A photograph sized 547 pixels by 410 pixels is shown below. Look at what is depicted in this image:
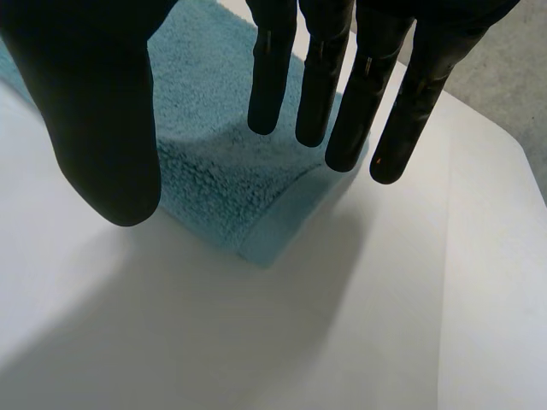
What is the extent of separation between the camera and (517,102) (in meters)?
0.53

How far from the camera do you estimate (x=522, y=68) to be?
1.652ft

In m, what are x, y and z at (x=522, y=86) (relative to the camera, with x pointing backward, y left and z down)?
(-0.514, -0.389, -0.178)

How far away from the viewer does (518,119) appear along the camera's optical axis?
537mm

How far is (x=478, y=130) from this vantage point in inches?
19.03

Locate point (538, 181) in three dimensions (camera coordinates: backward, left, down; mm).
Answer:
(-568, -457, -35)

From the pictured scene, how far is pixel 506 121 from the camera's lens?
0.55 meters

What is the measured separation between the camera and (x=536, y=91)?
510 millimetres

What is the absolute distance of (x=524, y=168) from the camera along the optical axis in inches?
17.34

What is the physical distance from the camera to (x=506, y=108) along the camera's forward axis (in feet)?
1.76

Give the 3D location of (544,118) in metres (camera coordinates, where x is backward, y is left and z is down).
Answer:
(-0.522, -0.429, -0.131)

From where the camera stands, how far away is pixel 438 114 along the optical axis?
46.6cm
